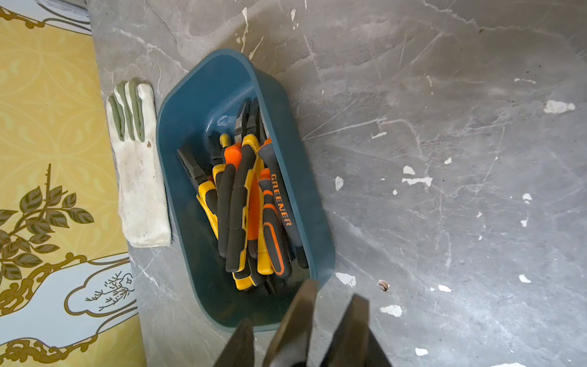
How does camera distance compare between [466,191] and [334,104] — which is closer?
[466,191]

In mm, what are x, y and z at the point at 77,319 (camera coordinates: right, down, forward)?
(-380, 223, 498)

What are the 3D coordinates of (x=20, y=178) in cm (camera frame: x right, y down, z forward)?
(-45.1, -0.8, 46.4)

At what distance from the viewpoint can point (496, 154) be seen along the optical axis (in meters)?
0.20

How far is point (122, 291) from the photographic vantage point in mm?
559

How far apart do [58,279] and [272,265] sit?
0.46 meters

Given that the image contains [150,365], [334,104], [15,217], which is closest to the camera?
[334,104]

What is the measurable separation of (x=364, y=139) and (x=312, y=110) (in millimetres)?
62

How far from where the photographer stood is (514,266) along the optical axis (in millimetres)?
203

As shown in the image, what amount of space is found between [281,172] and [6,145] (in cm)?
51.9

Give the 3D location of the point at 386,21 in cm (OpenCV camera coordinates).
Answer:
(8.0, -13.0, 23.5)

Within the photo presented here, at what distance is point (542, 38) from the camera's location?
0.18 metres

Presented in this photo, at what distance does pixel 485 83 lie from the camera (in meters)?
0.20

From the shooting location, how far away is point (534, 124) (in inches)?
7.47

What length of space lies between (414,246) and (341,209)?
0.233ft

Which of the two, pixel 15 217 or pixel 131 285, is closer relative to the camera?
pixel 15 217

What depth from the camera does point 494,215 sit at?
0.21 m

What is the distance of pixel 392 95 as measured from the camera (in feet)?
0.78

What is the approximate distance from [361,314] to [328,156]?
203mm

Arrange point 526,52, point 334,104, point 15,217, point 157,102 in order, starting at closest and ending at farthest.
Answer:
point 526,52 → point 334,104 → point 157,102 → point 15,217

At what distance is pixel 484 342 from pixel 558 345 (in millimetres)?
44

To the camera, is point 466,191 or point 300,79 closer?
point 466,191

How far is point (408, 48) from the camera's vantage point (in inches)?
8.99
